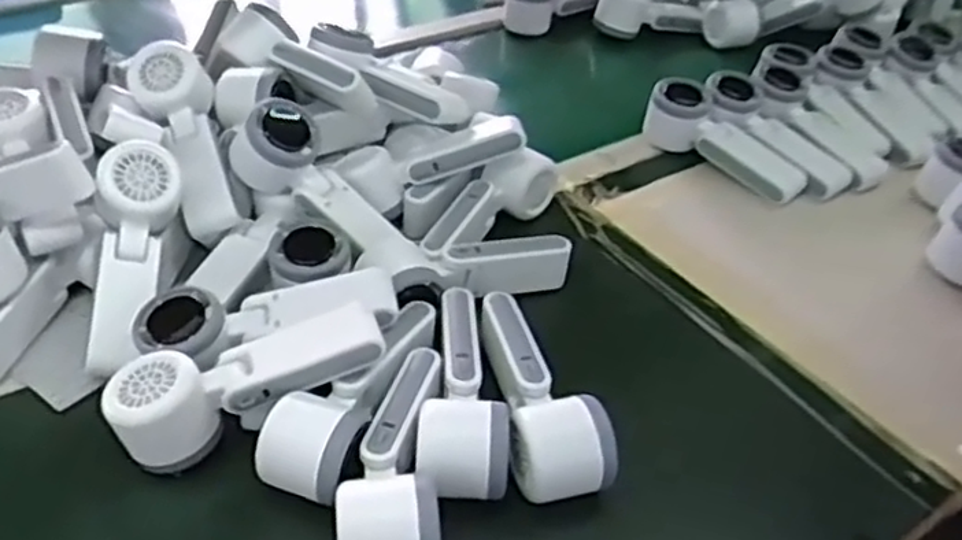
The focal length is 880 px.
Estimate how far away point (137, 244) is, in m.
0.59
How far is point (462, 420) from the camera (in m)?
0.55
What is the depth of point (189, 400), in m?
0.53
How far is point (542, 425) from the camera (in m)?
0.55
